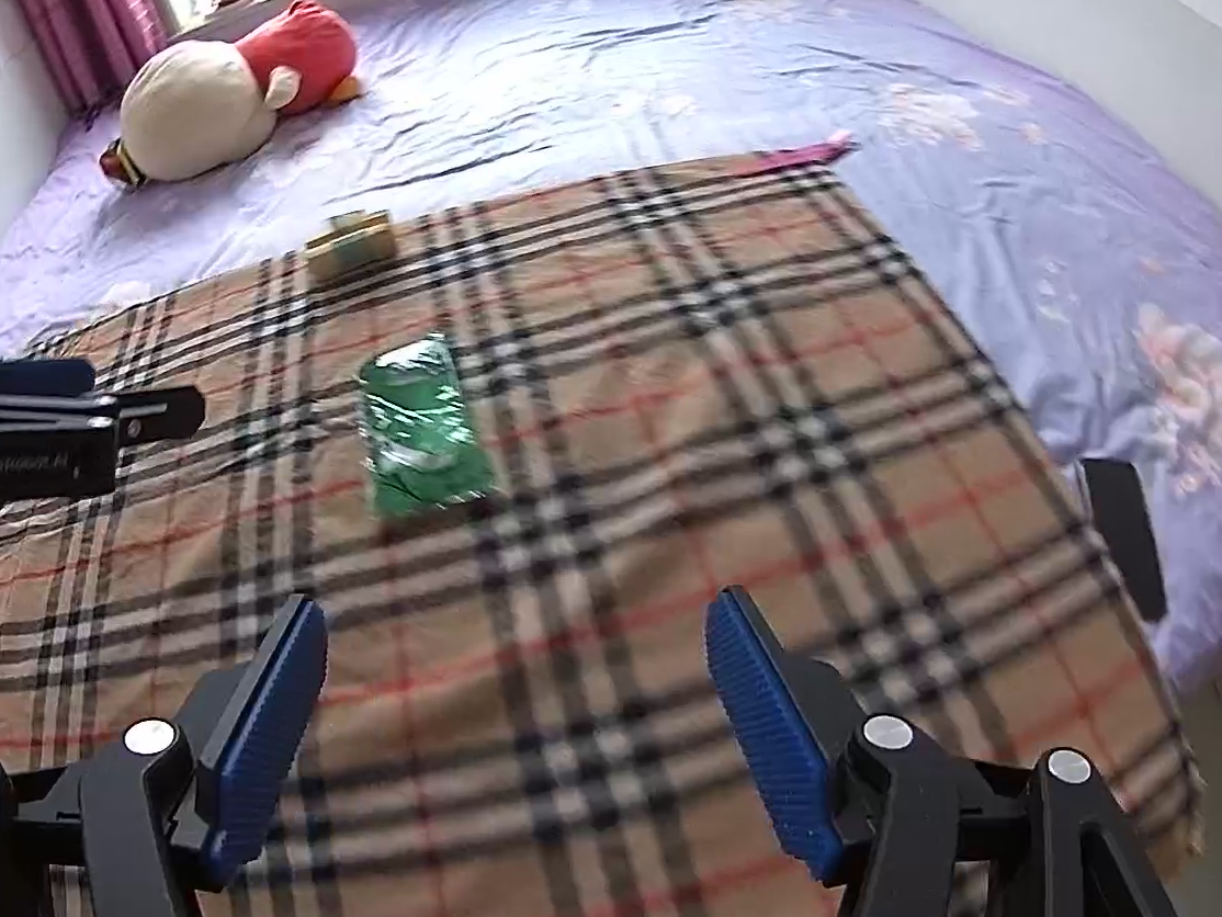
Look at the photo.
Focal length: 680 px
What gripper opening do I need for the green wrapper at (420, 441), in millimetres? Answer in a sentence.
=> To fit around the green wrapper at (420, 441), the fingers should spread 41 mm.
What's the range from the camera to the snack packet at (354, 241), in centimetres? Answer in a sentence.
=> The snack packet at (354, 241) sits 34.2 cm from the camera.
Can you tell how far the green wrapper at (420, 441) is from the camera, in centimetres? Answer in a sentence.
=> The camera is separated from the green wrapper at (420, 441) by 25.4 cm.
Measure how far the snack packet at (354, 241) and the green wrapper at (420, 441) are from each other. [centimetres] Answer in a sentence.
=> The green wrapper at (420, 441) lies at a distance from the snack packet at (354, 241) of about 14.5 cm.
